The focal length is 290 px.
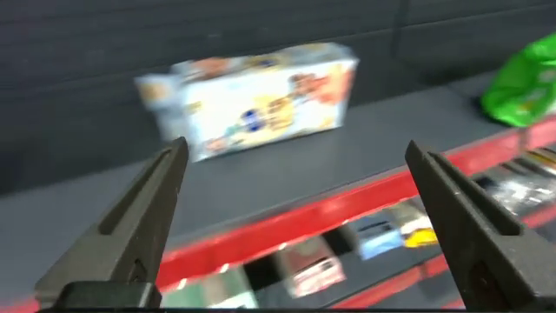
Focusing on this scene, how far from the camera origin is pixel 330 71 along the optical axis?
36.3 cm

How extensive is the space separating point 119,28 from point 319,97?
1.087 feet

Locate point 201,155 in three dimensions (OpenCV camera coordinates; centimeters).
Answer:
(-10.2, -0.9, 38.4)

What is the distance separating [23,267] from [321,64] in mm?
384

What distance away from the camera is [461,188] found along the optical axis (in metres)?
0.10

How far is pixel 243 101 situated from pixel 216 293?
434 mm

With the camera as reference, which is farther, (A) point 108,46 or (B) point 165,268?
(A) point 108,46

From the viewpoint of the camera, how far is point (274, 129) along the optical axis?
0.39 metres

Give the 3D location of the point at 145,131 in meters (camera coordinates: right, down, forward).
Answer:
(-0.204, -0.047, 0.447)

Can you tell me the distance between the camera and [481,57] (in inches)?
23.79

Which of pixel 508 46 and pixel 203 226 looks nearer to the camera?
pixel 203 226

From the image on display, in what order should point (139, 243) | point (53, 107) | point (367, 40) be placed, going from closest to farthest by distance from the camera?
point (139, 243)
point (53, 107)
point (367, 40)

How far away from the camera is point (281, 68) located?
350mm

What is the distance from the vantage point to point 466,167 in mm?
404

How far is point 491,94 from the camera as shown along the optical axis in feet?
1.43

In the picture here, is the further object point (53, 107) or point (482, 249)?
point (53, 107)

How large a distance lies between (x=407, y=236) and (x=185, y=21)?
2.286ft

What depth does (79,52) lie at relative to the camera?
1.462 ft

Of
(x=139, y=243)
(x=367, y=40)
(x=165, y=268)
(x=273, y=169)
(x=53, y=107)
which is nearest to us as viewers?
(x=139, y=243)

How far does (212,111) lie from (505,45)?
717mm

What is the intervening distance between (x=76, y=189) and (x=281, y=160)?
26.1cm

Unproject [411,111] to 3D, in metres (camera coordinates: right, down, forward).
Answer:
(0.209, -0.079, 0.453)

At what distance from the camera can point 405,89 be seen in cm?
50.3
